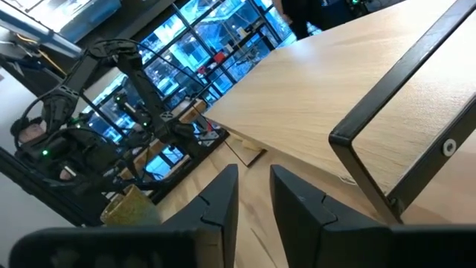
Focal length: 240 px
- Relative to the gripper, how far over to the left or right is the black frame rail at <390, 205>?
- From here, 0.050 m to the right.
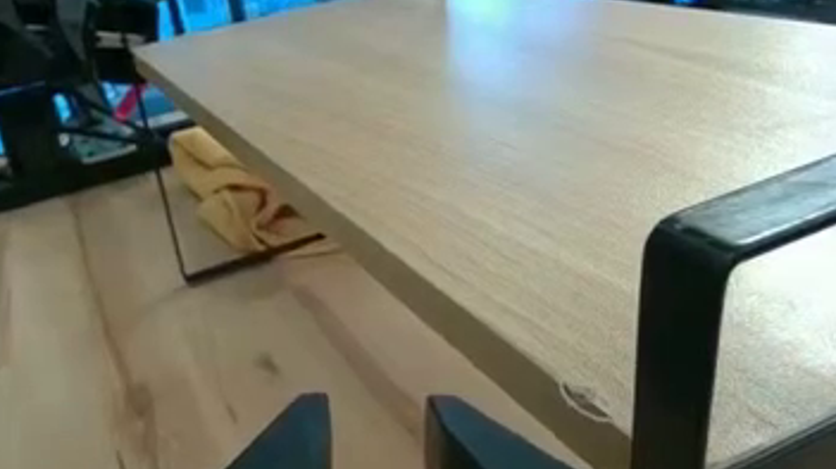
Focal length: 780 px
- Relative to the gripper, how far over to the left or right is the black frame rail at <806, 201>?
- From here, 0.043 m to the right.
